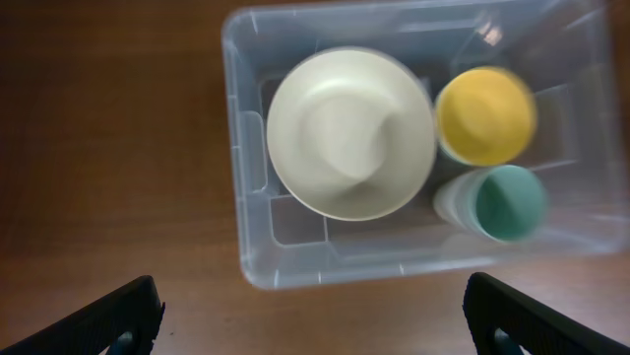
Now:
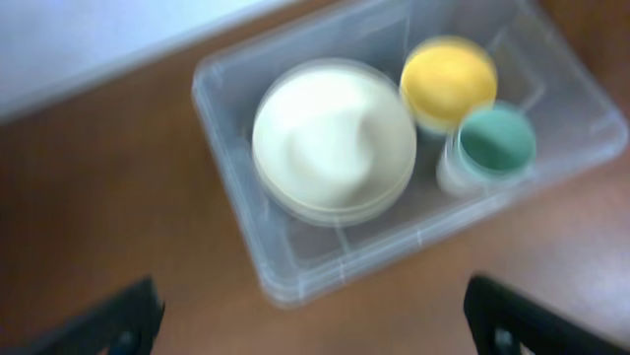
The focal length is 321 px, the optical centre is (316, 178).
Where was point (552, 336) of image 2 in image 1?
on the gripper
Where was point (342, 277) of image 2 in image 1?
[318, 282]
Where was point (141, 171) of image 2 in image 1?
[140, 87]
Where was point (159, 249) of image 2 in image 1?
[141, 177]
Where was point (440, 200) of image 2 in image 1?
[428, 222]
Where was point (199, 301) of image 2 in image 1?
[169, 240]
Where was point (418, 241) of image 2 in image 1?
[399, 273]
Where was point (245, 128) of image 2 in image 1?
[263, 83]
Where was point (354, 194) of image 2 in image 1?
[352, 193]
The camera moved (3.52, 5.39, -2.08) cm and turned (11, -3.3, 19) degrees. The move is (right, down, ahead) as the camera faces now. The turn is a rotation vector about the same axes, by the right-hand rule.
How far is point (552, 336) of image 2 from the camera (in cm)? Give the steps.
In image 1: it moves with the camera, so can't triangulate
Depth ~ 6.2 cm
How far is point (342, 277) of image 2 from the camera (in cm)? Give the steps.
In image 1: (318, 282)
Lens distortion: small
Corrected for the turn = (318, 282) rotated by (-11, 3.3, -19) degrees = (385, 345)
Shift in y = 345 - 277 = 68 px
Pixels from centre = 345 - 178 = 167 px
Depth = (focal length * move down - pixels from centre * move ahead) / shift = (321 * 5.39 - 167 * (-2.08)) / 68 = (1730.19 - (-347.36)) / 68 = 2077.55 / 68 = 30.6 cm
